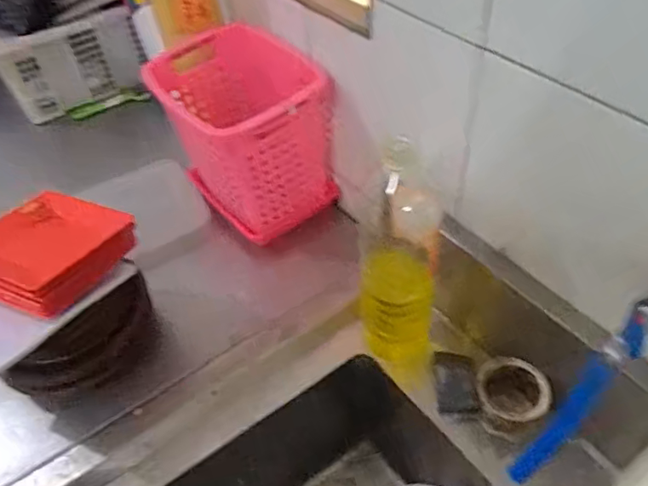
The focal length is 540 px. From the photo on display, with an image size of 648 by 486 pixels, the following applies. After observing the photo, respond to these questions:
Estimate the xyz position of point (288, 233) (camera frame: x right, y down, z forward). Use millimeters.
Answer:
(-57, -15, 856)

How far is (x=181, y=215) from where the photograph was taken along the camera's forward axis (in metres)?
0.96

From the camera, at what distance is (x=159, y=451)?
2.062 ft

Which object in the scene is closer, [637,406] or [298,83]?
[637,406]

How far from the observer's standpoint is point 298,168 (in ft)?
2.51

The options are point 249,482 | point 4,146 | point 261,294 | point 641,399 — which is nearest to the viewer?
point 641,399

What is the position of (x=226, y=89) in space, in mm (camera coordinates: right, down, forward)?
(-150, -237, 844)

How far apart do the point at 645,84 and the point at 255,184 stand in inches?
18.72

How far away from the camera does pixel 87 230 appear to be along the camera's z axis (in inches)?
24.55

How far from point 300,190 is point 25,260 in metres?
0.37

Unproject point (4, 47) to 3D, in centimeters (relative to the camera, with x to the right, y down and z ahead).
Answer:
(-58.6, -35.9, 100.7)

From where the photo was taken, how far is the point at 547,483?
0.57 m

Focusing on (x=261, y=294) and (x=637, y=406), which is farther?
(x=261, y=294)

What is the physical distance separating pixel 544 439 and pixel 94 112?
1031 mm

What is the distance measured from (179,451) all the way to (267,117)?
0.41 metres

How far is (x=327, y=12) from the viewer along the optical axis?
679 millimetres

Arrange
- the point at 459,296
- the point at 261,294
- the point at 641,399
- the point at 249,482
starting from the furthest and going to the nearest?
the point at 261,294, the point at 459,296, the point at 249,482, the point at 641,399

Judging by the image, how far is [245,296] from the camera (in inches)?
34.09

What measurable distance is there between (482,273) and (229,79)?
1.567ft

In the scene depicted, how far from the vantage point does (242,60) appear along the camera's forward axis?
814 mm

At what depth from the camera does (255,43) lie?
792 millimetres

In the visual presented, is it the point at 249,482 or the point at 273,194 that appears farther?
the point at 273,194

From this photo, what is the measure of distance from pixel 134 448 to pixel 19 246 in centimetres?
26.7
